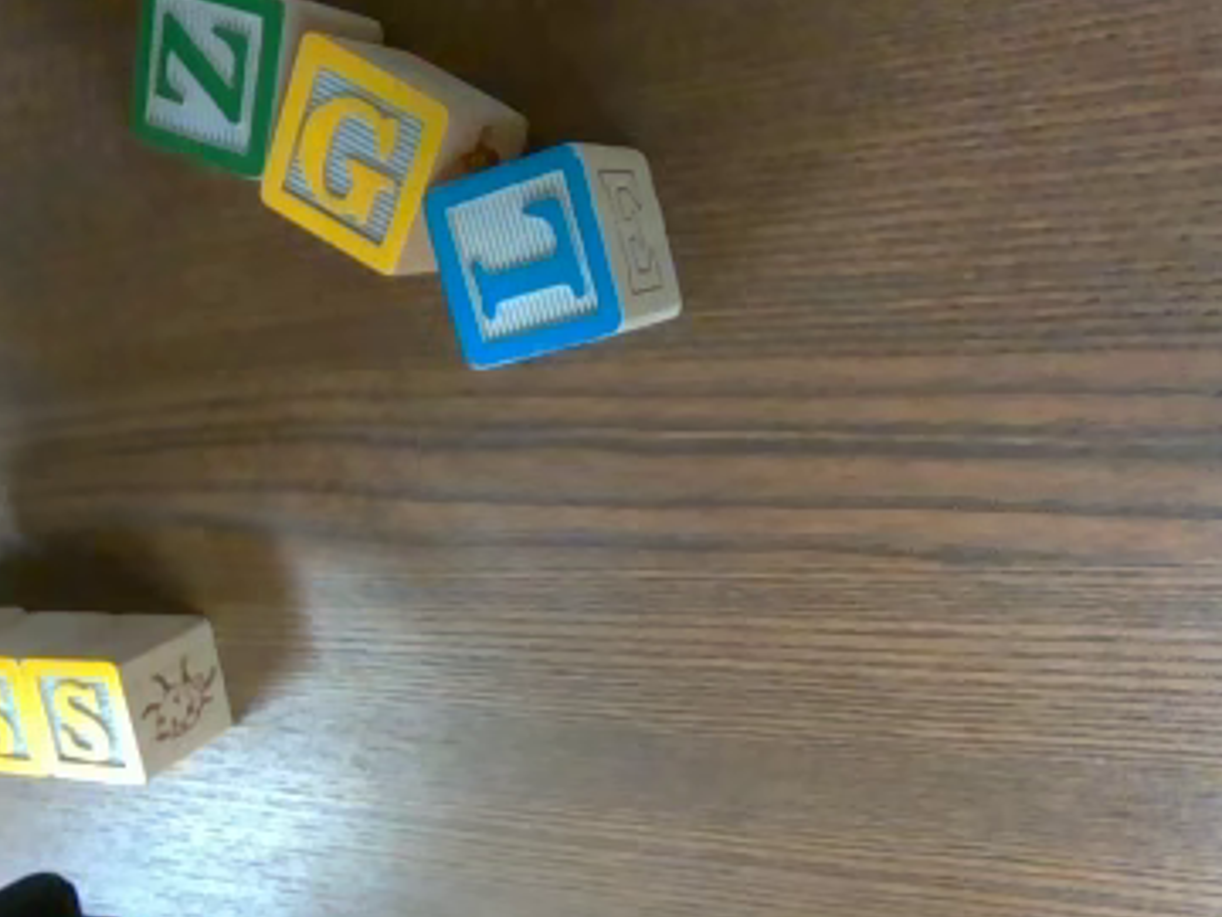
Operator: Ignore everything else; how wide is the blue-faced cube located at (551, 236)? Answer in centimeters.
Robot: 4.0 centimeters.
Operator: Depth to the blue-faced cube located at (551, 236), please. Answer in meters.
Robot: 0.176 meters.
